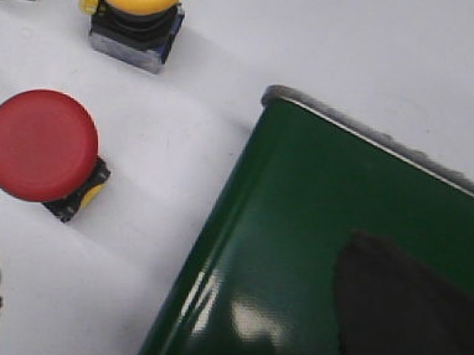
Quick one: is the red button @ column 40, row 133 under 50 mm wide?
Yep.

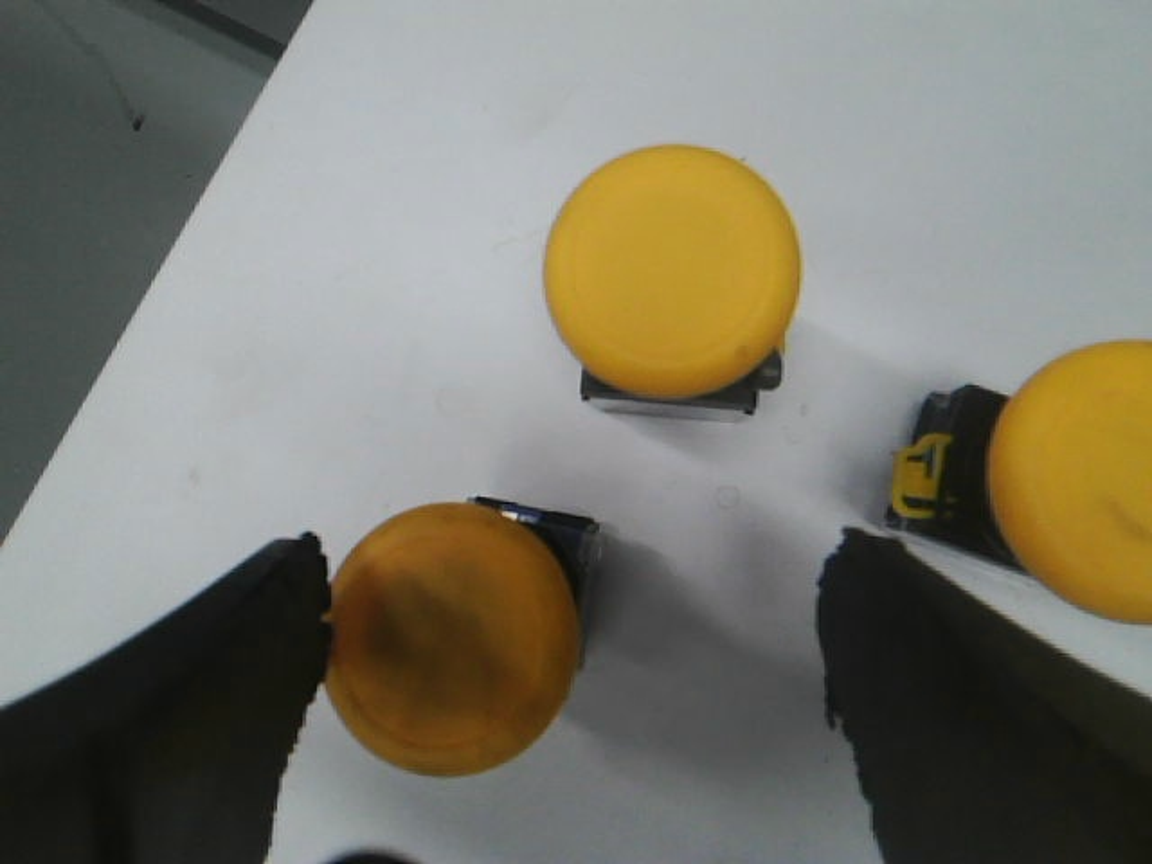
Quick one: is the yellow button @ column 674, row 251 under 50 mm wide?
Yep.

